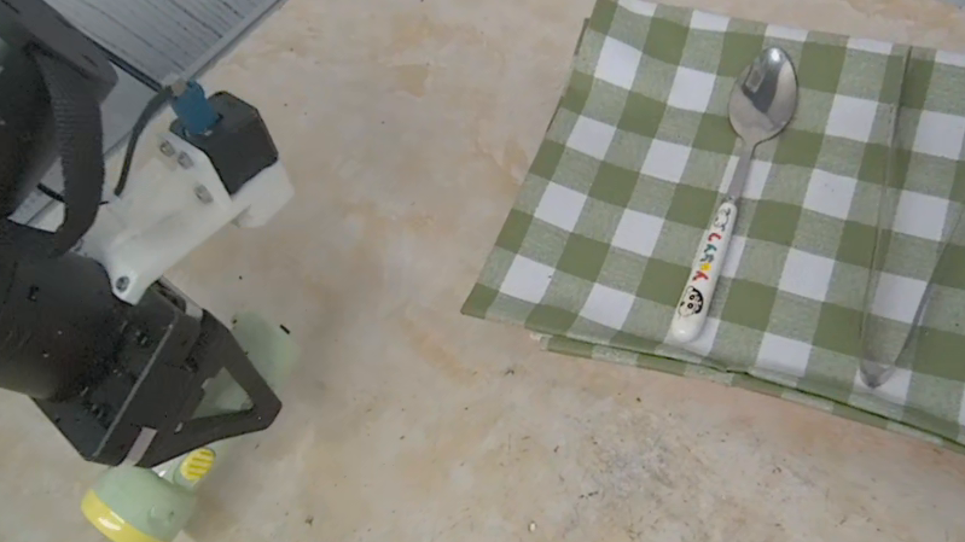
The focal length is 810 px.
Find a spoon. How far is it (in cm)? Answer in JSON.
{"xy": [765, 93], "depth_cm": 45.2}
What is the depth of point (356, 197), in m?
0.516
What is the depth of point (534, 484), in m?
0.406
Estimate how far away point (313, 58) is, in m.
0.583
